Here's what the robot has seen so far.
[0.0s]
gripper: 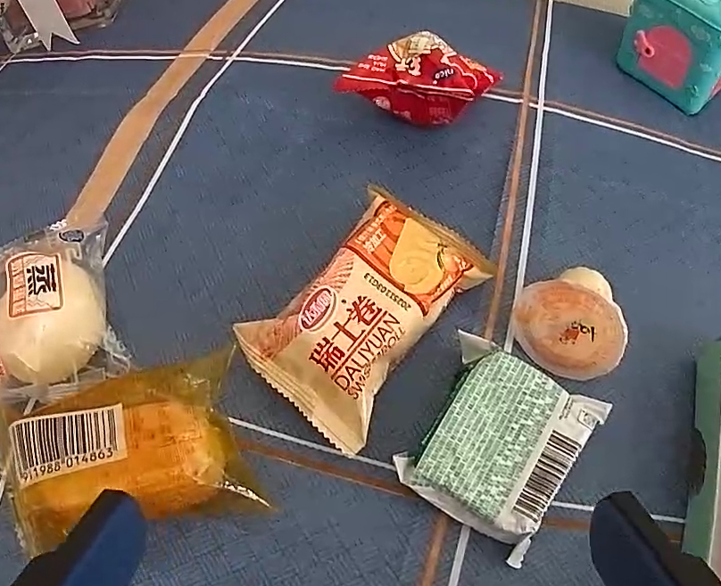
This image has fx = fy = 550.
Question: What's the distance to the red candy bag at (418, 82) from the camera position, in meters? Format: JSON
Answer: {"value_m": 0.261}

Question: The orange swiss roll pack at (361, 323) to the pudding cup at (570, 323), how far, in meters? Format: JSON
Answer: {"value_m": 0.083}

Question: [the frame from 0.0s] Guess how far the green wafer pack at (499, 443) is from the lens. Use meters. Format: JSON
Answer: {"value_m": 0.181}

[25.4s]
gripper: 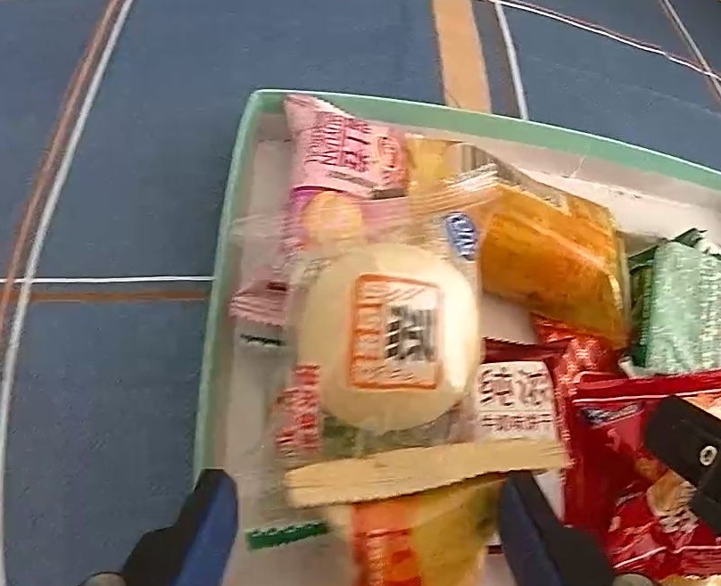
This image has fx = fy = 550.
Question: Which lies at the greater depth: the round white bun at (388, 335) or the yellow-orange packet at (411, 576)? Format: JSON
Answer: {"value": "round white bun"}

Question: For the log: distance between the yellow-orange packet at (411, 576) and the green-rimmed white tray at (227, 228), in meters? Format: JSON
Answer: {"value_m": 0.134}

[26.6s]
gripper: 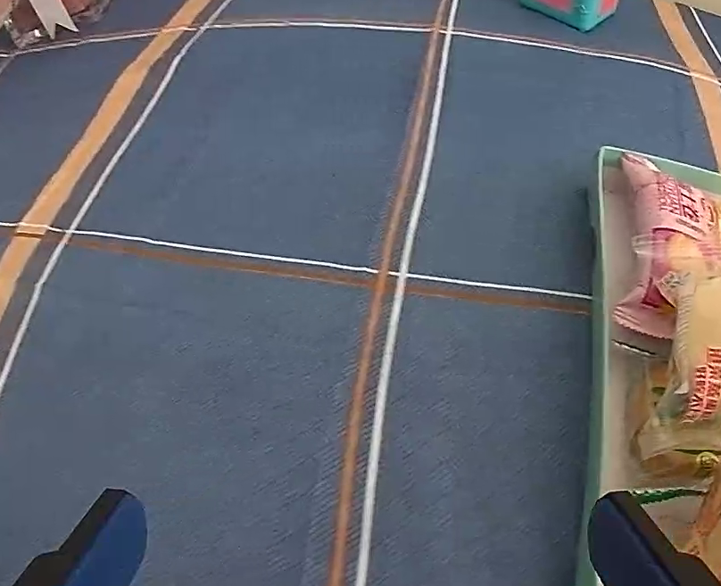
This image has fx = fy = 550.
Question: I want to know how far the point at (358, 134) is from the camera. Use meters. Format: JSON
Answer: {"value_m": 0.317}

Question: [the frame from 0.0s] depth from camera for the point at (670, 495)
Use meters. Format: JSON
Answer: {"value_m": 0.189}

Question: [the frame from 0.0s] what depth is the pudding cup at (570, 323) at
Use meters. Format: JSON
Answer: {"value_m": 0.205}

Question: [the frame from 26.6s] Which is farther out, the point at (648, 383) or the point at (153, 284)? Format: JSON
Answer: {"value": "point at (153, 284)"}

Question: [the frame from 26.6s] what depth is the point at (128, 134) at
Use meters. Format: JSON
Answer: {"value_m": 0.339}

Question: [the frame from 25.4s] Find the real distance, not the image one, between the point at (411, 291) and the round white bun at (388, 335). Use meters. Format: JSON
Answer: {"value_m": 0.013}

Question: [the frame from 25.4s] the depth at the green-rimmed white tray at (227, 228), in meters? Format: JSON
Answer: {"value_m": 0.194}

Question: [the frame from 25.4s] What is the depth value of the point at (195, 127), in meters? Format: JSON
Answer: {"value_m": 0.247}

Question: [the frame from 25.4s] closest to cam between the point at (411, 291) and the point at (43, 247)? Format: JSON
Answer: {"value": "point at (411, 291)"}

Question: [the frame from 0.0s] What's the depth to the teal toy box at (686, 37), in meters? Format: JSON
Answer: {"value_m": 0.271}

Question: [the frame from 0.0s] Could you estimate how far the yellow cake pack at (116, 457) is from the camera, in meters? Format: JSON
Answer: {"value_m": 0.163}

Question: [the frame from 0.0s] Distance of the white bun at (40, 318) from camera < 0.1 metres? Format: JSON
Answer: {"value": false}

